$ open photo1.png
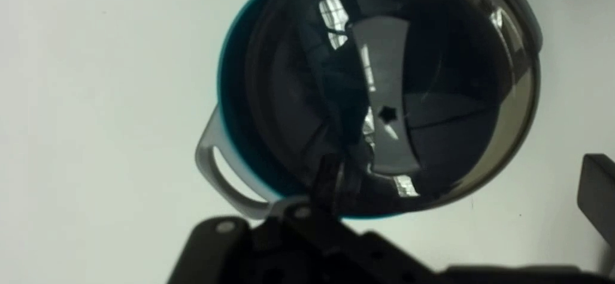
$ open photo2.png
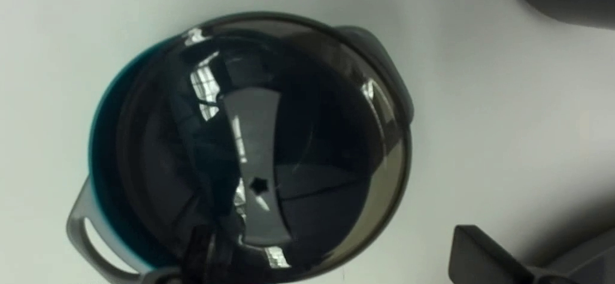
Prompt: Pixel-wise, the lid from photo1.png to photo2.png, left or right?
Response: left

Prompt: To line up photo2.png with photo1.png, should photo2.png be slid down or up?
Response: up

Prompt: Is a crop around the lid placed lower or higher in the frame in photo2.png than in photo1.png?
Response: lower

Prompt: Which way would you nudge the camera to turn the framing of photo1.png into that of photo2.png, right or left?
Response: right

